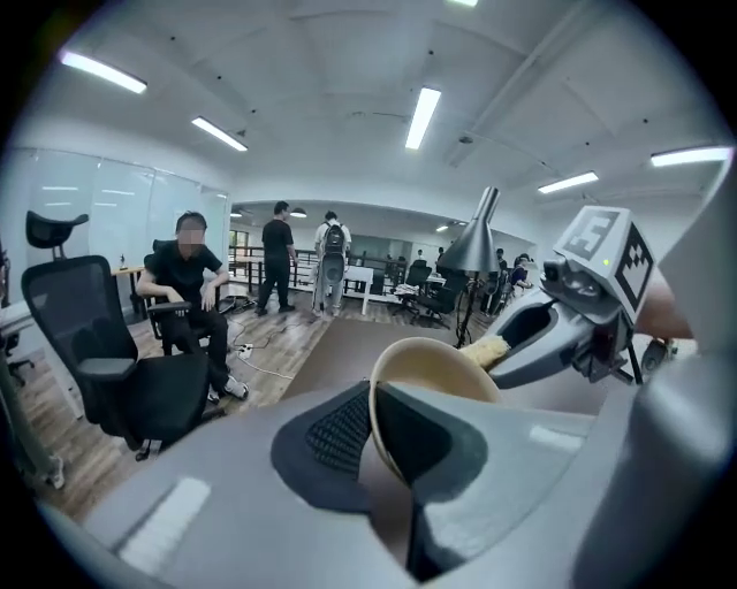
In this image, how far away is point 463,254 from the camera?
32.8 centimetres

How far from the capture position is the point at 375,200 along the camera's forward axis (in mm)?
3247

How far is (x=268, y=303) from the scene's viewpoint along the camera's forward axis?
2.793 meters

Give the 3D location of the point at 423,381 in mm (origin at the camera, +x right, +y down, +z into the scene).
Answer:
(49, 80, 149)

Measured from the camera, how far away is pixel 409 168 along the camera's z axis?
117.21 inches

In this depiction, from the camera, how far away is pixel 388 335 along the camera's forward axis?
24.27 inches

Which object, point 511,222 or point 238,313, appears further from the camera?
point 511,222

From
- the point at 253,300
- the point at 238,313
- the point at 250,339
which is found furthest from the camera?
the point at 253,300

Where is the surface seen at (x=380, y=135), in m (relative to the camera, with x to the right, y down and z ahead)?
(0.201, -3.105, 2.628)

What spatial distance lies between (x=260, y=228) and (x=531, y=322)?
18.429 ft

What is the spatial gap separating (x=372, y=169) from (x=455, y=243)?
3565 mm

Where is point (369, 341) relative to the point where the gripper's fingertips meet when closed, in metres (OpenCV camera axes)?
(-0.011, 0.095, 0.446)

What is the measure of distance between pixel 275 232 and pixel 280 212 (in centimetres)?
33.9

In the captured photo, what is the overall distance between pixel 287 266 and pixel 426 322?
237.7 cm

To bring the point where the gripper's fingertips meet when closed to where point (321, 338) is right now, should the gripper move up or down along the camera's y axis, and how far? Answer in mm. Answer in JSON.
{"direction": "down", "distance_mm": 83}

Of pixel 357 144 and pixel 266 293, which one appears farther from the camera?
pixel 357 144

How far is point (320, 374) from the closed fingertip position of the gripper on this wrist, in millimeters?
306

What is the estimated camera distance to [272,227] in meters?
2.101

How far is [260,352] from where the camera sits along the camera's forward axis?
148.2 cm

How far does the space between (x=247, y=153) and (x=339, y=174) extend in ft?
7.425

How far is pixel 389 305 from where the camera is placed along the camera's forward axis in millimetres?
3592

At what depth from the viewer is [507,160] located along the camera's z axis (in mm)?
2265

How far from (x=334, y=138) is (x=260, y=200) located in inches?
81.06

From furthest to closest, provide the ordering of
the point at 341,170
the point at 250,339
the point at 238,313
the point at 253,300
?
the point at 341,170
the point at 253,300
the point at 238,313
the point at 250,339

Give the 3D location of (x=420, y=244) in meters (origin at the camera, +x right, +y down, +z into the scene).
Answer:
(1.384, -1.406, 4.523)

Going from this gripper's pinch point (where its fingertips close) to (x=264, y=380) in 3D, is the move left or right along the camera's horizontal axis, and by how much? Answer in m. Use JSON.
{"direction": "left", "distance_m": 0.838}

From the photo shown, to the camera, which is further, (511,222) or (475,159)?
(511,222)
